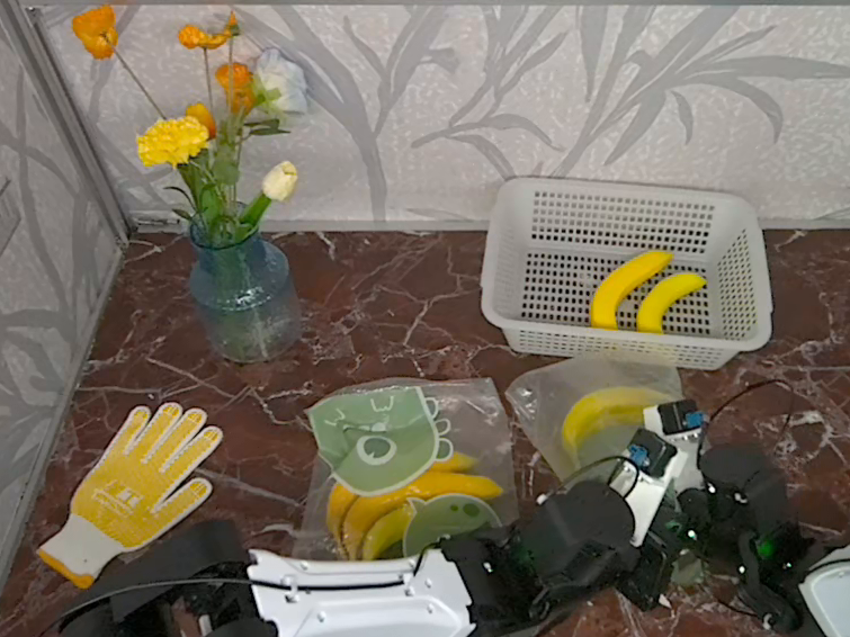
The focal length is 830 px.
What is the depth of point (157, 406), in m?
1.03
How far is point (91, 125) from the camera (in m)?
1.11
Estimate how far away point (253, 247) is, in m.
0.97
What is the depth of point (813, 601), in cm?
65.0
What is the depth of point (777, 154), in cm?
118.7
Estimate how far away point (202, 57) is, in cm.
94.8
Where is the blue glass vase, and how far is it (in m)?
(243, 296), 1.002 m
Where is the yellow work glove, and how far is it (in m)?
(144, 484), 0.958 m
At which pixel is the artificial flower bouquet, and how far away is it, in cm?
(204, 145), 88.1 cm
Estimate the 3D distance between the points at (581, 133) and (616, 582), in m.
0.66
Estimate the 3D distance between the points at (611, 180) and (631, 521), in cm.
68.5
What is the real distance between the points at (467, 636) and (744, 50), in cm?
80.6
